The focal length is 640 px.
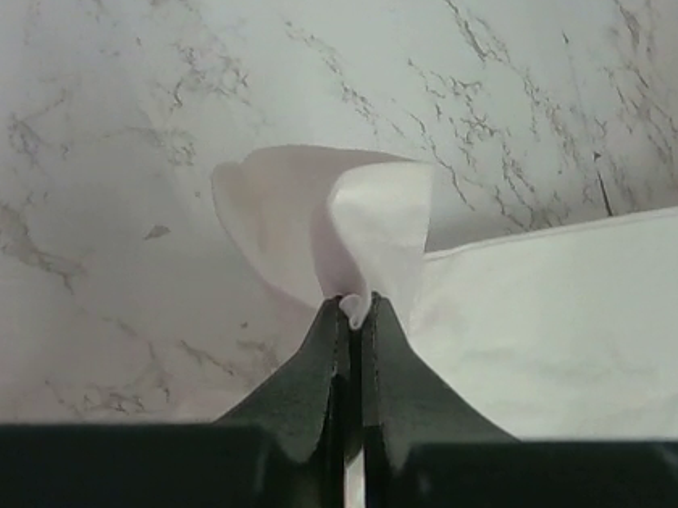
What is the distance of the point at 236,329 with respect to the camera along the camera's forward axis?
318 mm

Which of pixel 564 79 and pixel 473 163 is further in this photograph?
pixel 564 79

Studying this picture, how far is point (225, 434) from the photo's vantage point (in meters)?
0.04

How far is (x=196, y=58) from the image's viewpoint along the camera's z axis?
1.056ft

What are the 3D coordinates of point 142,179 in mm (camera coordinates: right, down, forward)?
(-94, -36, 306)

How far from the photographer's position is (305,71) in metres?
0.34

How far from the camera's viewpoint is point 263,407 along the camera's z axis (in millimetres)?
85

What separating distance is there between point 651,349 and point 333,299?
349 millimetres

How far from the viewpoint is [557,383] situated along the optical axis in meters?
0.39

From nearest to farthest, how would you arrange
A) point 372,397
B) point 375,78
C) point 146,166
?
point 372,397
point 146,166
point 375,78

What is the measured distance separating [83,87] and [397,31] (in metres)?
0.18

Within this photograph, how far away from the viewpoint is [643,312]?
1.343 ft

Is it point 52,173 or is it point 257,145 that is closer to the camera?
point 52,173

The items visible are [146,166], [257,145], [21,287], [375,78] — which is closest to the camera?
[21,287]

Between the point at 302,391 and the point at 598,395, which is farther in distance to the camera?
the point at 598,395

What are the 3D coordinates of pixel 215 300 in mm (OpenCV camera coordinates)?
(-61, 23, 315)

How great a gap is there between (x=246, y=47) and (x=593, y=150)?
9.66 inches

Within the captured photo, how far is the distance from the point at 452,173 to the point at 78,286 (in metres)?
0.21

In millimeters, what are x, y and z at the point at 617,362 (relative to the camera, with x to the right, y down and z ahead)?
(180, 70, 403)

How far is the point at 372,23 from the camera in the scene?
365 mm

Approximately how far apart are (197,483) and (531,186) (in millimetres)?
394

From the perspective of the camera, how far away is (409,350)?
0.11m

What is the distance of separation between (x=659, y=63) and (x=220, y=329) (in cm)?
38.0
